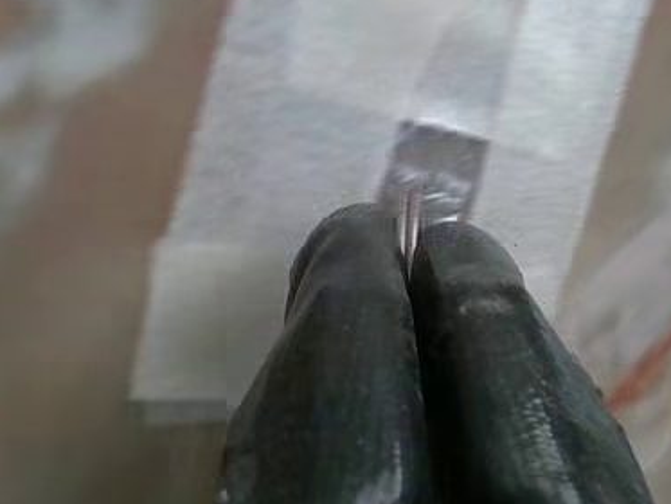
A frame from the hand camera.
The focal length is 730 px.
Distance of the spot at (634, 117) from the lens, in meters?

0.153

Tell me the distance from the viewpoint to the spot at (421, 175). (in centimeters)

13.1

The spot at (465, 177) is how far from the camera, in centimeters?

13.6

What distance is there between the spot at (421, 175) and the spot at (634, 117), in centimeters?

5.5

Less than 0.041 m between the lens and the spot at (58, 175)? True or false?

False

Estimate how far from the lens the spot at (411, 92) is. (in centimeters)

12.1

